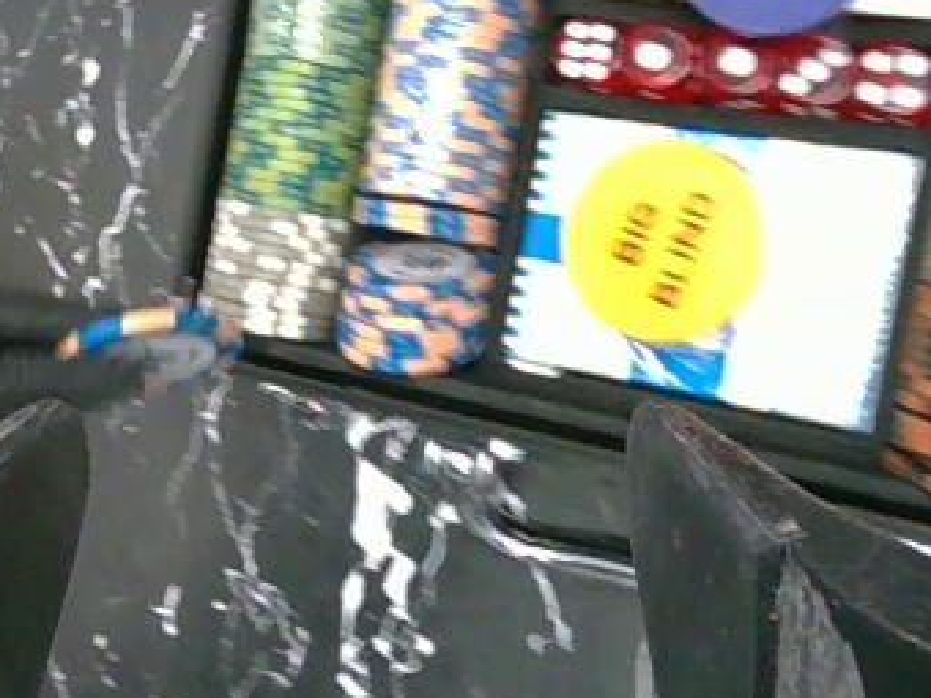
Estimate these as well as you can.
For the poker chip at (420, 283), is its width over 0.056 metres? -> No.
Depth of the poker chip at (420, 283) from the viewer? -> 308 millimetres.
